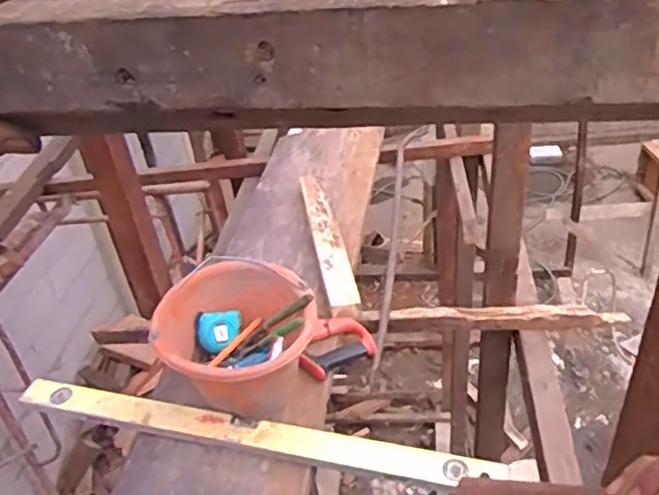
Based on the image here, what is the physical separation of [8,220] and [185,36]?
5.794 feet

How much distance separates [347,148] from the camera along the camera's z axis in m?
1.722

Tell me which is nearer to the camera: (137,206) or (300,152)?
(137,206)

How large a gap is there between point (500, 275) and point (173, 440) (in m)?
0.633

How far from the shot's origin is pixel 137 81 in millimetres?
250

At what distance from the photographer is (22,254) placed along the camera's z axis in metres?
1.793

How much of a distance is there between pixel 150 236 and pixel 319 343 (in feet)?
1.276

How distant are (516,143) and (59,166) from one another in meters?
1.476

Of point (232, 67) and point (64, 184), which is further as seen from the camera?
point (64, 184)

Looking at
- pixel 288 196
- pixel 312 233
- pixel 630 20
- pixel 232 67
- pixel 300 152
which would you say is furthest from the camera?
pixel 300 152

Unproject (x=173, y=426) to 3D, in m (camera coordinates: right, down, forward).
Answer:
(-0.244, 0.280, 1.011)

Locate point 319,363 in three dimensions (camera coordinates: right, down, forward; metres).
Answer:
(-0.016, 0.195, 1.082)

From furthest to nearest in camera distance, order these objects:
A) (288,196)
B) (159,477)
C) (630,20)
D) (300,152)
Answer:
(300,152), (288,196), (159,477), (630,20)

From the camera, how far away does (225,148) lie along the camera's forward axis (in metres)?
1.845

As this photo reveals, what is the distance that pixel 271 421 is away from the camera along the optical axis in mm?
1002

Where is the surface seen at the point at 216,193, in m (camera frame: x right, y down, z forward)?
(-0.351, -0.169, 2.003)

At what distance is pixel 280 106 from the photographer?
0.250 meters

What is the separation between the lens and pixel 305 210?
1462mm

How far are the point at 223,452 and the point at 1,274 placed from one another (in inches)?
40.65

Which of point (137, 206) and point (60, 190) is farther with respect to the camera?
point (60, 190)

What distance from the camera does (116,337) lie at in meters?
1.328

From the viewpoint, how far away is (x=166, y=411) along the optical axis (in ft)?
3.391
